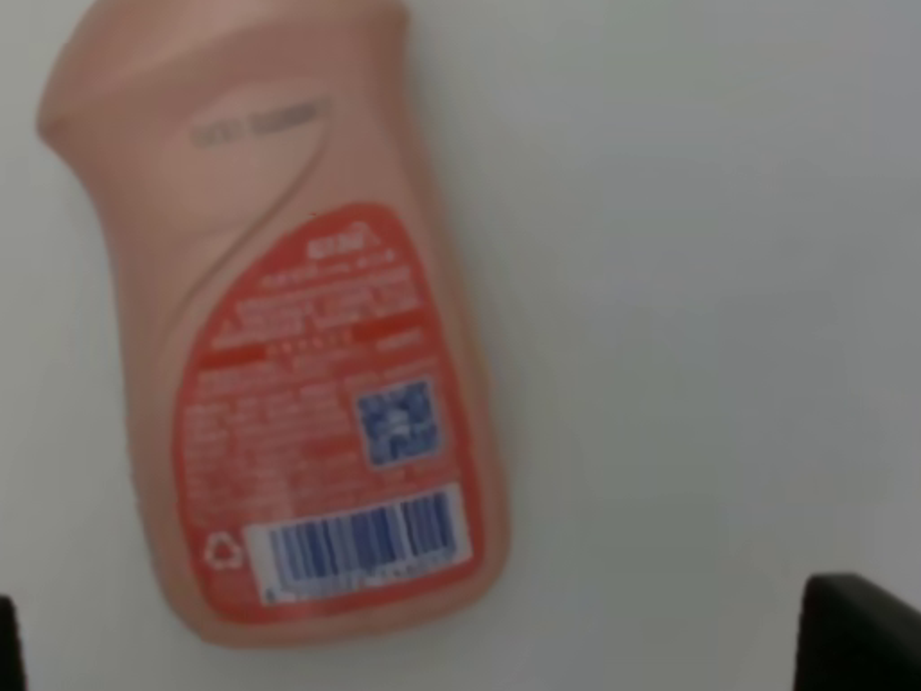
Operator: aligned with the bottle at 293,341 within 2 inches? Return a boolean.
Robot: true
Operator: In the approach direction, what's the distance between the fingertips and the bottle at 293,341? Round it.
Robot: 4 centimetres
